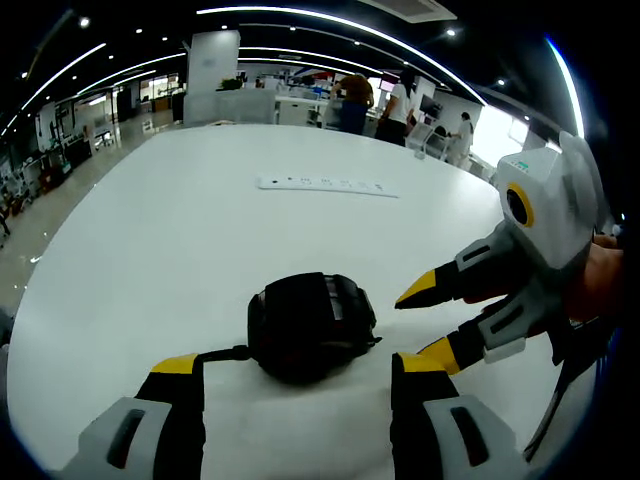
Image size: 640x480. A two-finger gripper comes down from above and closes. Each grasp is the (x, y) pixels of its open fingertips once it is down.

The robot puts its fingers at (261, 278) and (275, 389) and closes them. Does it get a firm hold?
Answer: Yes

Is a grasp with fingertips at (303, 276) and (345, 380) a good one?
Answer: Yes

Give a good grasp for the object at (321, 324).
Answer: [[243, 342], [373, 324]]

